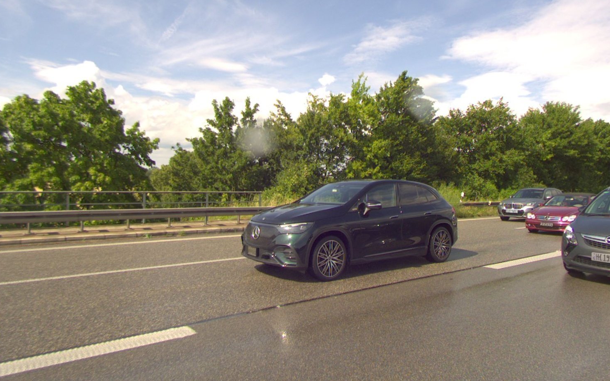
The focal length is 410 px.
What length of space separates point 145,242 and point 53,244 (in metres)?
2.21

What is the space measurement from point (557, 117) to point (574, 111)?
195 cm

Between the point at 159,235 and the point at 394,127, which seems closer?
the point at 159,235

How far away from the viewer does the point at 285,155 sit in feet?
79.7

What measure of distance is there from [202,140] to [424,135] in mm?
15076

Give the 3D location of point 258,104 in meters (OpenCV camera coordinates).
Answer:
(-2.75, -4.86, 24.18)

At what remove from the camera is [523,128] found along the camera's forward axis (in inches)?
1440

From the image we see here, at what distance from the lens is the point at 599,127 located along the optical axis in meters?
46.9

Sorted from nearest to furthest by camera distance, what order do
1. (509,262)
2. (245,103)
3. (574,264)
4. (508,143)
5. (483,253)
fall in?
(574,264), (509,262), (483,253), (245,103), (508,143)

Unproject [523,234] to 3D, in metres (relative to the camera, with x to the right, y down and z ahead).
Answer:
(7.01, 1.37, 13.26)

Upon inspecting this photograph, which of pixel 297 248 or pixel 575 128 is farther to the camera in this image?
pixel 575 128

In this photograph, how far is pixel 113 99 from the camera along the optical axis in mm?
20418

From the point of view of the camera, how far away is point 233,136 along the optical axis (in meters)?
23.4

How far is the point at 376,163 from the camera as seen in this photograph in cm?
2642

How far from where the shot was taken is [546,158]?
122 feet

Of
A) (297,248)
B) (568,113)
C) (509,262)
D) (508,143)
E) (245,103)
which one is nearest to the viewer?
(297,248)

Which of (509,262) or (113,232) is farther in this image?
(113,232)

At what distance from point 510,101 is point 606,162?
22411 mm

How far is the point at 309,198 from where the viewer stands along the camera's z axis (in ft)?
27.3

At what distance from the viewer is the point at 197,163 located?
2531cm

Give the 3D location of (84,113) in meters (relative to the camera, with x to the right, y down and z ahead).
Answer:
(-11.06, -3.74, 20.44)

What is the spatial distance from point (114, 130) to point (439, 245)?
63.1ft

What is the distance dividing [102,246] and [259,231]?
5245mm
